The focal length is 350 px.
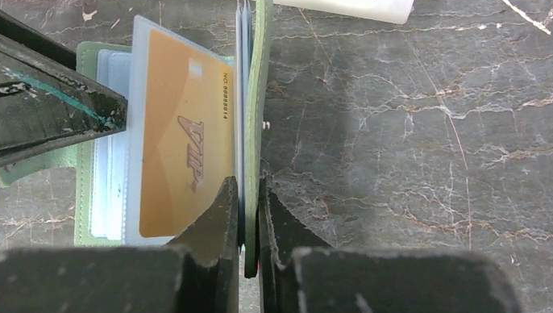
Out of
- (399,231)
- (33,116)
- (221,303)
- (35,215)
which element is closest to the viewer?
(221,303)

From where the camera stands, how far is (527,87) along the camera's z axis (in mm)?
165

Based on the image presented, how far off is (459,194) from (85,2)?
9.67 inches

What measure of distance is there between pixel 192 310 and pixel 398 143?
0.498 ft

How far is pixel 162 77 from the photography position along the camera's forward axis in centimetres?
14.1

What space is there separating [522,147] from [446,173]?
0.034m

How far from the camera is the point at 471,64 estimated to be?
0.170 m

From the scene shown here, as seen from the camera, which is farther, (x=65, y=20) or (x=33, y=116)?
(x=65, y=20)

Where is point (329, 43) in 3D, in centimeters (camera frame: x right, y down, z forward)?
(2.7, -5.9, 18.4)

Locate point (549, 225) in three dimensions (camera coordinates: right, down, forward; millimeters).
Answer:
(115, 29, 156)

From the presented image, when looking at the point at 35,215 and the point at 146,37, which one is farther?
the point at 35,215

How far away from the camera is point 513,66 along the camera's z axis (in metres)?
0.167

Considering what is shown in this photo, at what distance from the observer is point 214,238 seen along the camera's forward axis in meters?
0.083

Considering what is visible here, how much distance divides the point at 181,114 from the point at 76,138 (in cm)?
4.3

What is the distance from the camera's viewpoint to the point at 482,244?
15.9 cm

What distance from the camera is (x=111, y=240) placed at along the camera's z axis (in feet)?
0.537

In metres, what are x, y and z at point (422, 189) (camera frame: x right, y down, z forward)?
(0.067, 0.015, 0.166)

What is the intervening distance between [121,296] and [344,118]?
0.514 ft

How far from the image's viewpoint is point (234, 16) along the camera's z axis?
19.6cm

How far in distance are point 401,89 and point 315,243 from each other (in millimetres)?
118

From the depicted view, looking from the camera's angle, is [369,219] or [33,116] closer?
[33,116]

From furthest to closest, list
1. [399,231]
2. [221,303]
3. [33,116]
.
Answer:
[399,231]
[33,116]
[221,303]

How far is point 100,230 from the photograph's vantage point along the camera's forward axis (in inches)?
6.47
